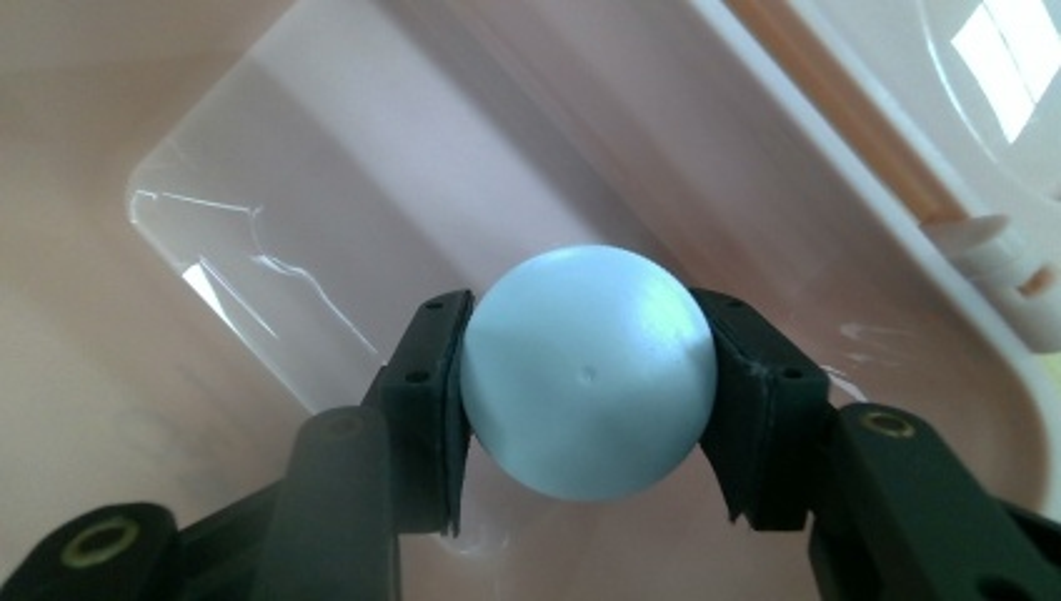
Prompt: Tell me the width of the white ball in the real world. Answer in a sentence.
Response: The breadth of the white ball is about 4.0 cm.

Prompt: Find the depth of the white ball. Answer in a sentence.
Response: Along the camera's viewing axis, the white ball is 8.2 cm out.

